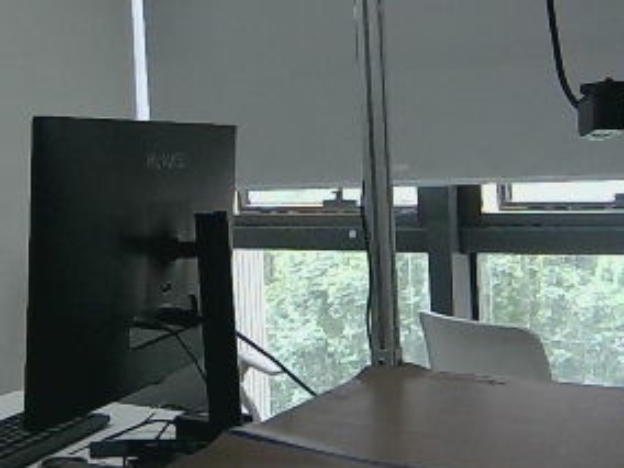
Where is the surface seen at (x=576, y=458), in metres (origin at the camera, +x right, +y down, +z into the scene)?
(0.245, 0.208, 1.015)

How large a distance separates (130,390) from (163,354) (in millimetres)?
81

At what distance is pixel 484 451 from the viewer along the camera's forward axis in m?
1.040

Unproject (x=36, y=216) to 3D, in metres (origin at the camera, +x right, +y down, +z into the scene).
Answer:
(-0.270, -0.016, 0.982)

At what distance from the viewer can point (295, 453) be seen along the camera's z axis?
1.038 metres

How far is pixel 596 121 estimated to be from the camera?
0.755 meters

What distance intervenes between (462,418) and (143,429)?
1.484 ft

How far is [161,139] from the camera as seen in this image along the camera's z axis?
3.989 feet

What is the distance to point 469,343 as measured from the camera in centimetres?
206.1

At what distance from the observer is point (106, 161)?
3.601ft

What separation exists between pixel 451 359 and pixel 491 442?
1.021 metres

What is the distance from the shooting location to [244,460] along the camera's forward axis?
1.015m

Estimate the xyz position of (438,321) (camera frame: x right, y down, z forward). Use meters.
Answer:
(0.247, 0.172, 2.094)

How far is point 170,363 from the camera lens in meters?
1.249

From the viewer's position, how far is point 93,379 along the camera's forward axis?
3.578 ft

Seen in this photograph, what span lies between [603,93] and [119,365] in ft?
2.053
